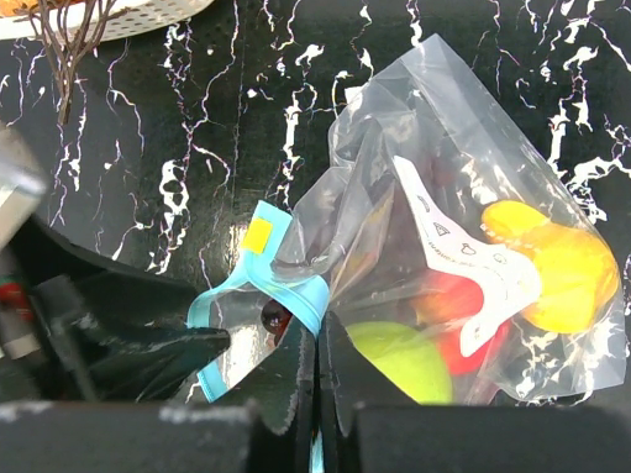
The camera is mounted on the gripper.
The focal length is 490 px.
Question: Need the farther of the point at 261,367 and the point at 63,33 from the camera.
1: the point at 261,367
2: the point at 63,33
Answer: 2

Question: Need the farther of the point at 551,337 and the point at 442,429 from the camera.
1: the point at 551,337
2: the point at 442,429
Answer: 1

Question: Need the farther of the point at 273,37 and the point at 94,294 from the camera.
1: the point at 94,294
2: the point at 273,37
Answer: 2

